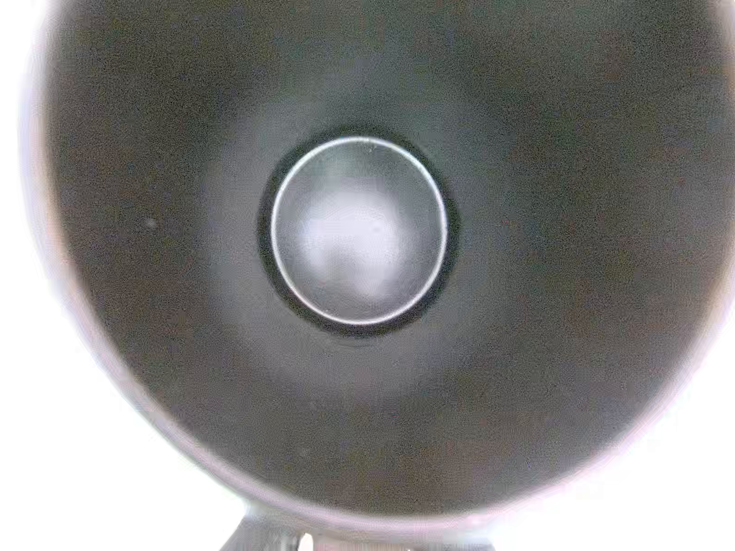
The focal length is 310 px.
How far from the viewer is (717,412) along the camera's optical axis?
0.507 feet

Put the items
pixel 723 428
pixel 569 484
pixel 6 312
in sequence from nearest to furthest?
pixel 569 484 → pixel 6 312 → pixel 723 428

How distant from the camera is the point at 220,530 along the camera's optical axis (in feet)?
0.441

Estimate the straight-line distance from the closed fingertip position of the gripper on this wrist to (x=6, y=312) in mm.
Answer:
154

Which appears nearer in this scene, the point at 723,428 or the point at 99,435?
the point at 99,435

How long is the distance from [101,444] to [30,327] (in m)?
0.055

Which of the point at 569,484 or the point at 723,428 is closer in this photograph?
the point at 569,484

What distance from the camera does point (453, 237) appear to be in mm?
125

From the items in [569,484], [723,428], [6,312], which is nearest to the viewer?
[569,484]

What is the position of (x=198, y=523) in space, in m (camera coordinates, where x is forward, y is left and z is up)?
(0.134, 0.073, -0.099)

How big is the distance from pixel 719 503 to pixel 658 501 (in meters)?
0.030

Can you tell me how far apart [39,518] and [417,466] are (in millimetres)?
171

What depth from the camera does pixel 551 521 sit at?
0.148 meters

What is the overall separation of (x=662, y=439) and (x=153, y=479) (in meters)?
0.231

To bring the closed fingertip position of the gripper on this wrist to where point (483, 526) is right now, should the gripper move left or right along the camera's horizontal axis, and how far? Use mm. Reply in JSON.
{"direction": "right", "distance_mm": 22}

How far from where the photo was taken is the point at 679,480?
15.3cm

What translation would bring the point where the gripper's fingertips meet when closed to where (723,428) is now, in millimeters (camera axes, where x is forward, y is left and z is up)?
(59, -172, -20)

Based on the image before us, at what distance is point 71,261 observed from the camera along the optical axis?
0.052 meters

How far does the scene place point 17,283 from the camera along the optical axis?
12.5 cm

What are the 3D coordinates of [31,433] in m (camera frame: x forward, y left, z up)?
(0.127, 0.141, -0.062)

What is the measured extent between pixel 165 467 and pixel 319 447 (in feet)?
0.355

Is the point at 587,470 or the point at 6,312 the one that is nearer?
the point at 587,470

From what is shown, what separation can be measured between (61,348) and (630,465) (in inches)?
10.17

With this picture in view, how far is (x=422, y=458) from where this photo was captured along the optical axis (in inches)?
2.62

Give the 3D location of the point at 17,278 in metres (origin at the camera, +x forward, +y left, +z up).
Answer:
(0.125, 0.147, -0.001)

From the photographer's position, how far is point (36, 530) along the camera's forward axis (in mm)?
128

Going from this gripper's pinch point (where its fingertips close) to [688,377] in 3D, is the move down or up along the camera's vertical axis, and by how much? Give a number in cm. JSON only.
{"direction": "up", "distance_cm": 3.3}
